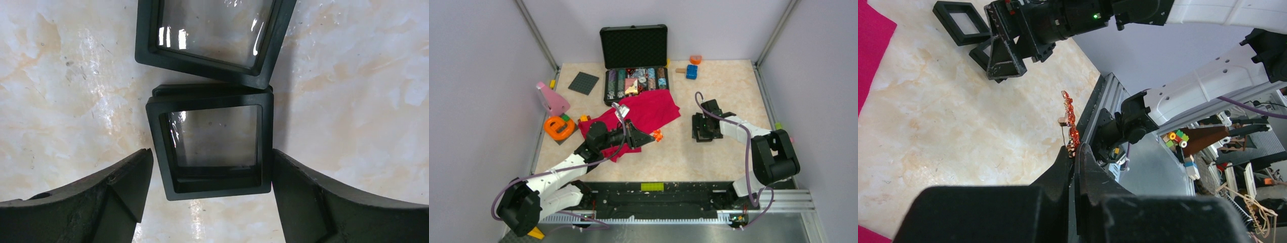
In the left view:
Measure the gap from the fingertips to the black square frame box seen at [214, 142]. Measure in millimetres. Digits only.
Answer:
9
